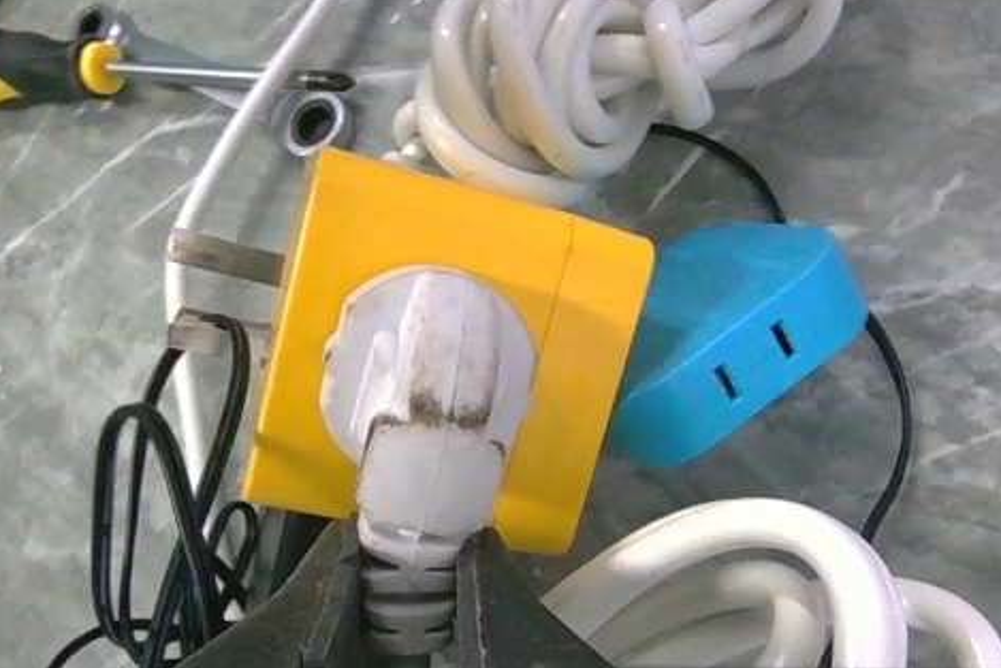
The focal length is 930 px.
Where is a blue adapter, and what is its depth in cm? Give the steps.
Position in the image: (752, 306)
Opposite edges: (619, 395), (833, 238)
Apparent span = √((833 − 619)² + (395 − 238)²) = 265 px
Real span ≈ 4.6 cm
Distance = focal length × real span ÷ apparent span = 930 × 4.6 ÷ 265 = 16.1 cm
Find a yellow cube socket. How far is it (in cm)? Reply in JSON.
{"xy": [393, 218], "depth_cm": 14.5}
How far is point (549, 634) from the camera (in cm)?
9.6
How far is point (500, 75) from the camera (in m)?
0.18
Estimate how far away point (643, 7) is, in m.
0.19
